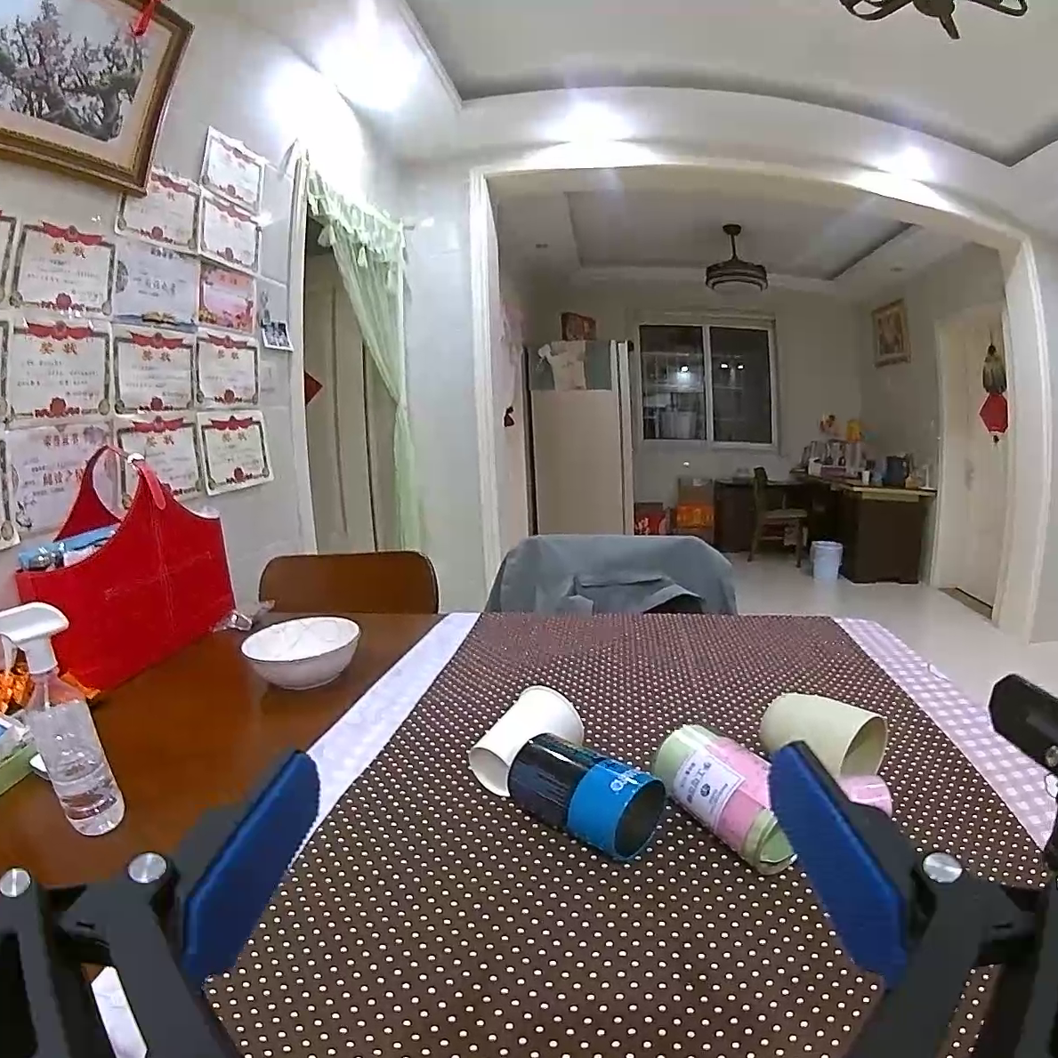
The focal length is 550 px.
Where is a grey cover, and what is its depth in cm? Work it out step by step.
Pixel: (573, 576)
Edge pixels: (497, 575), (732, 575)
Apparent size = 732 - 497 = 235 px
Real size ≈ 49.3 cm
Depth = focal length × real size / apparent size = 550 × 49.3 / 235 = 115.4 cm
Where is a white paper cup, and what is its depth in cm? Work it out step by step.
Pixel: (538, 713)
Edge pixels: (473, 774), (571, 704)
Apparent size = √((571 - 473)² + (774 - 704)²) = 120 px
Real size ≈ 10.6 cm
Depth = focal length × real size / apparent size = 550 × 10.6 / 120 = 48.6 cm
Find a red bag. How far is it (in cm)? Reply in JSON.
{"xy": [153, 588], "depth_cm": 74.3}
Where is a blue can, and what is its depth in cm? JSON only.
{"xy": [583, 793], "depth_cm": 36.4}
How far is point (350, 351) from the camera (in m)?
2.229
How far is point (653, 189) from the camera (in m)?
2.191
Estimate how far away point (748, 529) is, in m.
4.557
